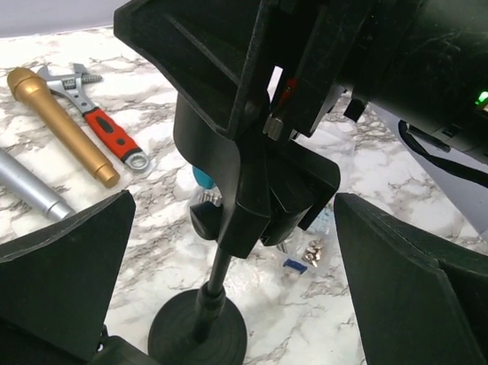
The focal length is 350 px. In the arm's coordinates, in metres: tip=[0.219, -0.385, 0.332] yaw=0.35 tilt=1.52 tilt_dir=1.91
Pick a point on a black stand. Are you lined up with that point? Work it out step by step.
Black stand: pixel (198, 330)
Where the gripper would land if lowered vertically: (235, 202)
Gap right in the picture: about 0.013 m, after correcting for the viewing angle (in raw pixels, the point is left of the landing spot)
Gap up in the picture: about -0.003 m
Picture right, in the arm's axes = (cos(yaw), sin(yaw)) = (cos(0.35), sin(0.35)) = (0.939, 0.343)
Picture up, in the arm's axes = (-sin(yaw), cos(yaw)) = (-0.343, 0.939)
Move = gap right * picture right + gap up * picture up = 0.013 * (0.939, 0.343) + (-0.003) * (-0.343, 0.939) = (0.013, 0.002) m
New position = tip + move = (0.219, -0.385) + (0.013, 0.002) = (0.232, -0.383) m
Distance to move = sqrt(0.013^2 + 0.002^2) = 0.013 m
Lined up (within 0.02 m)? 0.013 < 0.02, so yes
